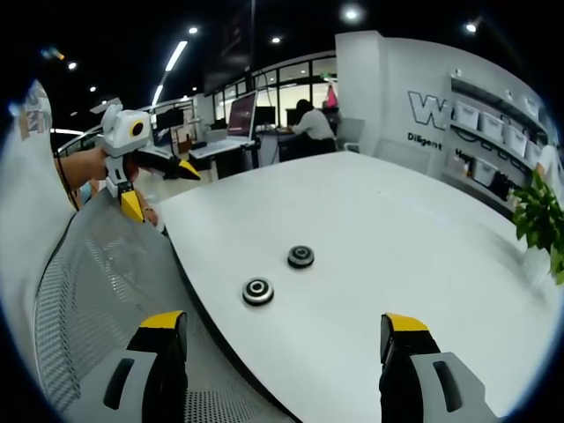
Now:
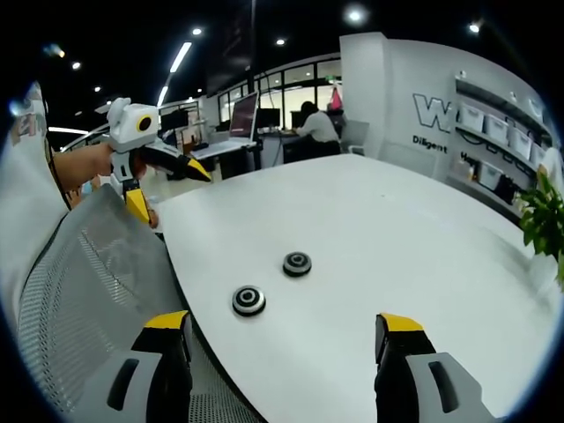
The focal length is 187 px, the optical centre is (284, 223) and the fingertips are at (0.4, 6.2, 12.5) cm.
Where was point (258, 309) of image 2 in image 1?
[267, 299]
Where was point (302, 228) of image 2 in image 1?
[303, 224]
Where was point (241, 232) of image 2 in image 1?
[245, 228]
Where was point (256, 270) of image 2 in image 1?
[262, 263]
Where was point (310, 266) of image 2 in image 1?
[313, 259]
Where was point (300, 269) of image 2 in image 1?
[304, 261]
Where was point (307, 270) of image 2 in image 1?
[310, 262]
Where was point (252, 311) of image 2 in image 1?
[261, 301]
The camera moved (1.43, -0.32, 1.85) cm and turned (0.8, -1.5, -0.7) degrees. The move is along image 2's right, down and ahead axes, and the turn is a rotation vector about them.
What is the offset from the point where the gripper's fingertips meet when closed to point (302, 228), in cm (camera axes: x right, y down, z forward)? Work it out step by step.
Match in image 1: (303, 224)
Lens distortion: small
With the camera's turn undone = (303, 224) rotated by (-0.8, 1.5, 0.7) degrees = (308, 227)
Shift in x = 308 - 302 = 6 px, too small to triangulate
Depth by eye: about 38.5 cm
Right of the camera = (x - centre x) * depth / focal length = (302 - 284) * 38.5 / 187 = 3.7 cm
Down from the camera = (y - centre y) * depth / focal length = (228 - 223) * 38.5 / 187 = 1.0 cm
From the fingertips = (right, down, depth) - fingertips = (3.7, 1.0, 38.5) - (0.4, 6.2, 12.5) = (3.3, -5.2, 26.0) cm
Between the fingers? no
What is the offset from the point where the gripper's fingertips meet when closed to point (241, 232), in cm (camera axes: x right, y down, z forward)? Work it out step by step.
Match in image 1: (245, 228)
Lens distortion: small
With the camera's turn undone = (245, 228) rotated by (-0.8, 1.5, 0.7) degrees = (250, 230)
Shift in x = 250 - 241 = 9 px, too small to triangulate
Depth by eye: about 37.5 cm
Right of the camera = (x - centre x) * depth / focal length = (241 - 284) * 37.5 / 187 = -8.6 cm
Down from the camera = (y - centre y) * depth / focal length = (232 - 223) * 37.5 / 187 = 1.8 cm
From the fingertips = (right, down, depth) - fingertips = (-8.6, 1.8, 37.5) - (0.4, 6.2, 12.5) = (-9.0, -4.4, 25.0) cm
Between the fingers? no
